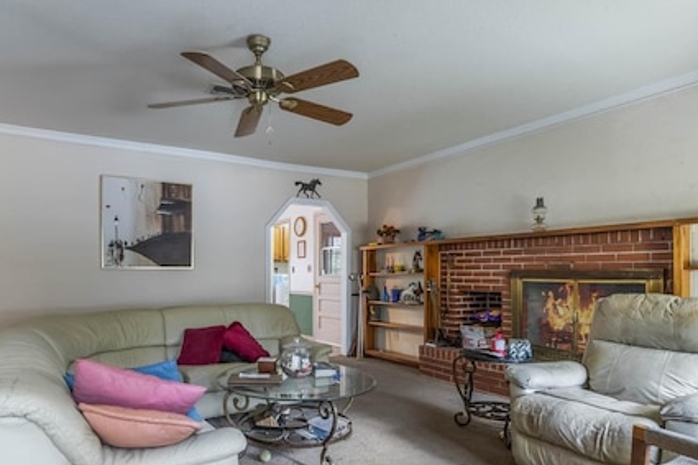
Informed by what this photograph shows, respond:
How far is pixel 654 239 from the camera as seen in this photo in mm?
3852

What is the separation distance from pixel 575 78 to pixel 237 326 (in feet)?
10.4

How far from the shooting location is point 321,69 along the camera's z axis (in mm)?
2497

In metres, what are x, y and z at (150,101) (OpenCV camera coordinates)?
(-1.59, -1.04, 3.66)

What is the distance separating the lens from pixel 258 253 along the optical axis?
558 centimetres

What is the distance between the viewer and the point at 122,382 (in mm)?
1690

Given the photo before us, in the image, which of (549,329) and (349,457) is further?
(549,329)

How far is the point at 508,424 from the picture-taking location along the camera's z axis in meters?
3.28

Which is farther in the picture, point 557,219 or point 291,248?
point 291,248

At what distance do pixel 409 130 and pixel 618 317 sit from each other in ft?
8.04

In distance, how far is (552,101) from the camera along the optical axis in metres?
4.14

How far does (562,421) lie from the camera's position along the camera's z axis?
8.25 ft

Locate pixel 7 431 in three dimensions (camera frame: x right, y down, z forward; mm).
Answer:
(-1077, 625, 1294)

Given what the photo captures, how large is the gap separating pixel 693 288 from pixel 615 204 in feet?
2.80

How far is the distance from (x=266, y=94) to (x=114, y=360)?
7.70 ft

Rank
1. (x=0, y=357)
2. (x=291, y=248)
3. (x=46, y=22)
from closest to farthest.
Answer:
(x=0, y=357) → (x=46, y=22) → (x=291, y=248)

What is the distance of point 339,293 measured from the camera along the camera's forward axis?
6.72 m

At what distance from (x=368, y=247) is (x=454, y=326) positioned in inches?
59.8

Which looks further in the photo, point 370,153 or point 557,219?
point 370,153

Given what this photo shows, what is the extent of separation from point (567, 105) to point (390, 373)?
3.02m

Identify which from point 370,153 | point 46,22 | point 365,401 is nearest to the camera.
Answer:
point 46,22

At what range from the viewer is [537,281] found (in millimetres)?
4559

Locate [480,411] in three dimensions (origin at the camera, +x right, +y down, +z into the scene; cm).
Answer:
(97, 136, 362)
